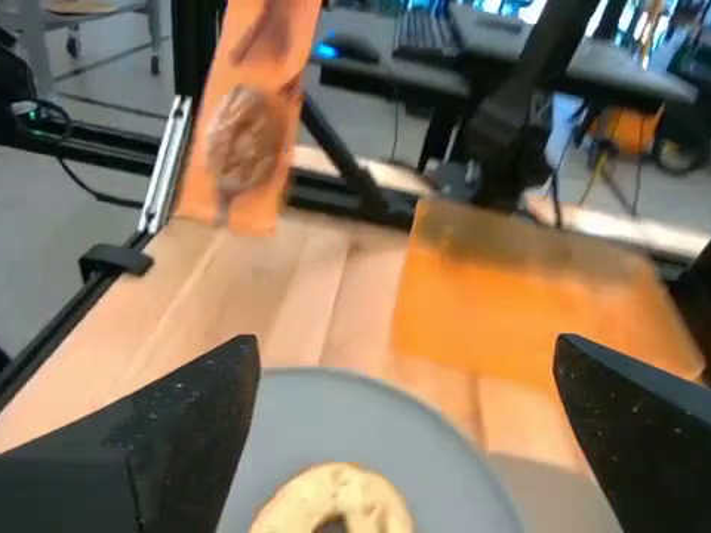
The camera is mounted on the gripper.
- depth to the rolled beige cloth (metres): Not in this picture.
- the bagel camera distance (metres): 0.28
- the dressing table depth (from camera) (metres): Not in frame.
